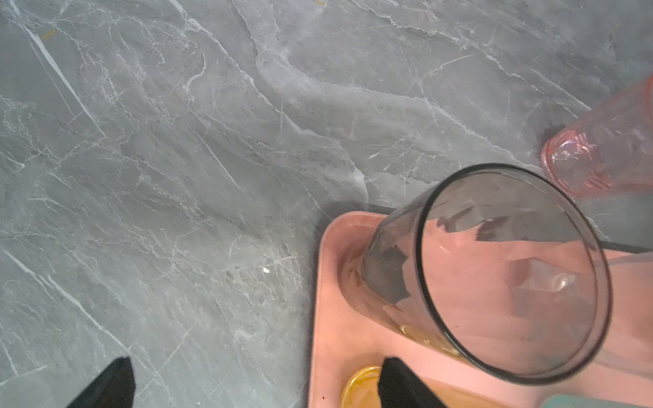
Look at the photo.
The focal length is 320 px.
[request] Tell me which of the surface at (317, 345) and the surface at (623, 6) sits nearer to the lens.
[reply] Closer: the surface at (317, 345)
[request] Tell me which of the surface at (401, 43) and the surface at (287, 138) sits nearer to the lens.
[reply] Closer: the surface at (287, 138)
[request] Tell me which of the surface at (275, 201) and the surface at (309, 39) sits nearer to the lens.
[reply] Closer: the surface at (275, 201)
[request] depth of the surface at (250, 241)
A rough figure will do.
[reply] That's 26 centimeters.
